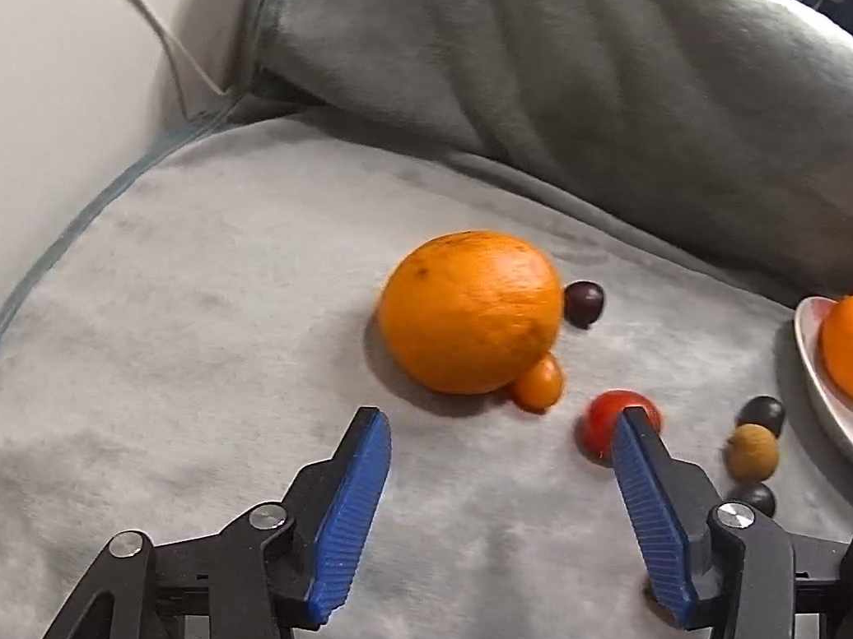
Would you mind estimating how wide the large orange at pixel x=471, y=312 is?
roughly 2.8 inches

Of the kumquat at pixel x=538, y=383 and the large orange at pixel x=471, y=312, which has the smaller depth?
the large orange

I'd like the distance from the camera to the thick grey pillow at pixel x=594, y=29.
roughly 10.2 inches

